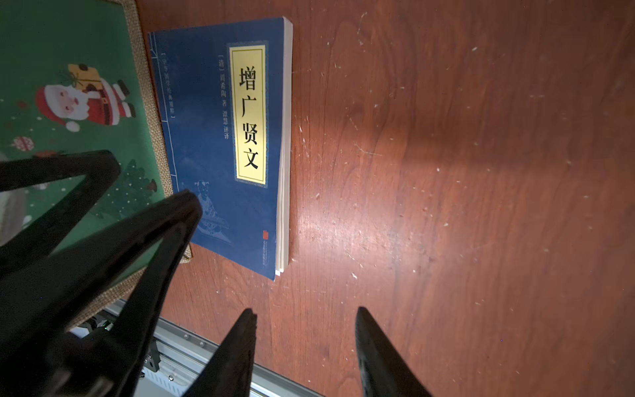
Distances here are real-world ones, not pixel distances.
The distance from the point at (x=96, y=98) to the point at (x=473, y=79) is 27.4 centimeters.
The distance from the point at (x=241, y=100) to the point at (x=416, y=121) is 12.4 centimeters.
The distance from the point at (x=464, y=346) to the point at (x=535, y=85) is 17.2 centimeters.
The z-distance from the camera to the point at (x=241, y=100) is 16.8 centimeters.
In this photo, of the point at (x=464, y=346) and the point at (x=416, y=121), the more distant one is the point at (x=464, y=346).
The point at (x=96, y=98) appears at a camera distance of 18.4 centimeters.
